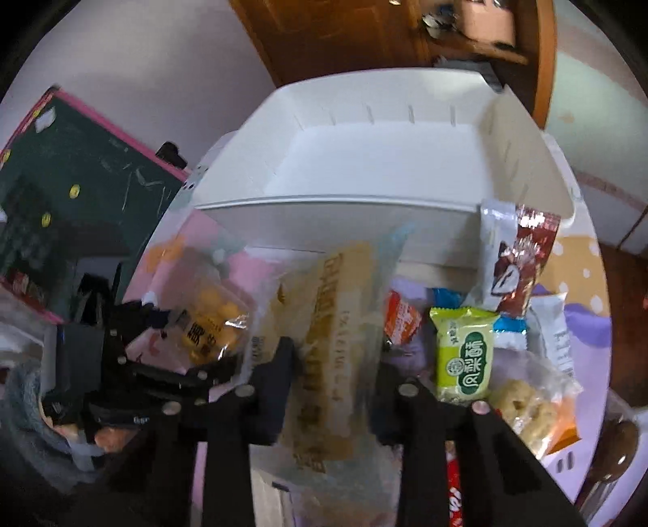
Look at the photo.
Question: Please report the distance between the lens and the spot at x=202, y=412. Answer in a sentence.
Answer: The spot at x=202, y=412 appears at a camera distance of 0.068 metres.

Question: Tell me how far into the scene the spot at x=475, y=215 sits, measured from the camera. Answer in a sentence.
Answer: The range from the camera to the spot at x=475, y=215 is 0.118 metres.

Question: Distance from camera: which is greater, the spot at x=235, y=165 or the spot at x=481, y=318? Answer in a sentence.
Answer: Comparing the spot at x=481, y=318 and the spot at x=235, y=165, the more distant object is the spot at x=235, y=165.

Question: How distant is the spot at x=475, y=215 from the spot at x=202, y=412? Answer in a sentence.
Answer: The distance separating the spot at x=202, y=412 and the spot at x=475, y=215 is roughly 0.158 metres.

